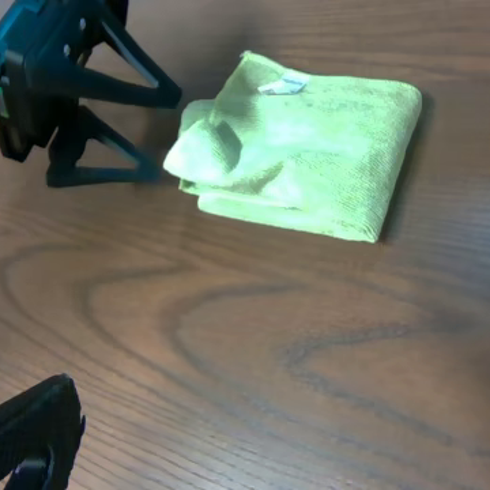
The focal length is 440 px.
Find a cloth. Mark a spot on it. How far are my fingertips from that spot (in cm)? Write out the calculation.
Where the fingertips would meet: pixel (282, 405), depth: about 9.5 cm
Cloth: pixel (308, 129), depth: about 28.6 cm
Forward = object depth - fingertip depth = 28.6 - 9.5 = 19.1 cm
Right of the fingertips: about 1.6 cm
Down from the fingertips: about -10.8 cm
Straight-line distance = sqrt(forward^2 + right^2 + down^2) = sqrt(19.1^2 + 1.6^2 + (-10.8)^2) = 22.0 cm
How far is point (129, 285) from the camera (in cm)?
34.0
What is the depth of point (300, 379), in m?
0.261
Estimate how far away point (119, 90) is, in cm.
23.9
